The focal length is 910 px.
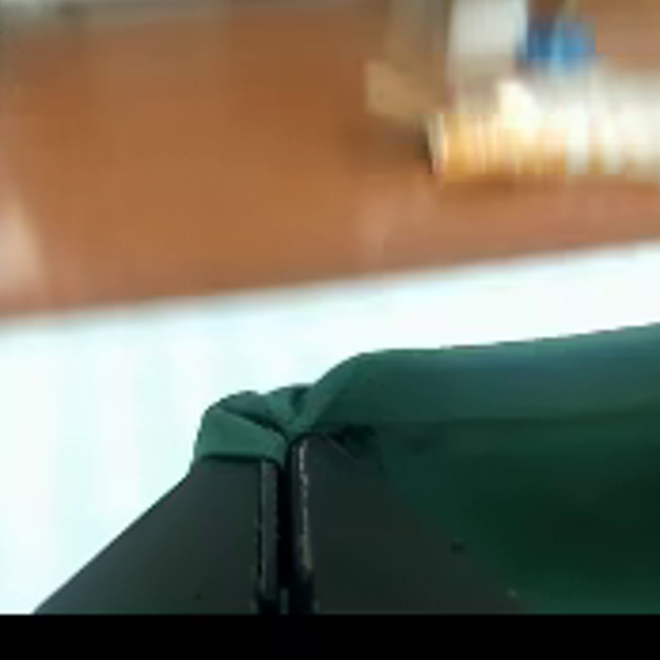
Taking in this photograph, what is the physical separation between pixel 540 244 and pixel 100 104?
22.12 inches

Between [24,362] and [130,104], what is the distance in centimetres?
41.9

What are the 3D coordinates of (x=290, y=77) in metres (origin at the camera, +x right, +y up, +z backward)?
(-0.052, 0.330, -1.182)

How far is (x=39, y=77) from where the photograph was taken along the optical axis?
45.13 inches

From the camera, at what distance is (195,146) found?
1077mm

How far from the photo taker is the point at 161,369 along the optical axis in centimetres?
85.5

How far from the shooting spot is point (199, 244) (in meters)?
0.969

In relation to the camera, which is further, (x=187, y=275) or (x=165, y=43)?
(x=165, y=43)

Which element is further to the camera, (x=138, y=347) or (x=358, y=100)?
(x=358, y=100)

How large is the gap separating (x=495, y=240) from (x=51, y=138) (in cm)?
53.3

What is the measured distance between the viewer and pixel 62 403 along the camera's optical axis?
32.35 inches

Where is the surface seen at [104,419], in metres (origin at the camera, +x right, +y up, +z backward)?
(-0.203, -0.080, -0.815)

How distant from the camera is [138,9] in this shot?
49.89 inches

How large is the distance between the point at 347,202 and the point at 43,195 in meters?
0.340

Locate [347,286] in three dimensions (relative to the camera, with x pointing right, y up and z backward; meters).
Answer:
(0.017, 0.045, -0.941)

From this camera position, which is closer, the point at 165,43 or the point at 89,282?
the point at 89,282

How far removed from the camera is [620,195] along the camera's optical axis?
106.5 cm

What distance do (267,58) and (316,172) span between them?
24.3 cm

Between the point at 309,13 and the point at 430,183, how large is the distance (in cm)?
39.2

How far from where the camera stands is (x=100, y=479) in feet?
2.539

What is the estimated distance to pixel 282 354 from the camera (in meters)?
0.876
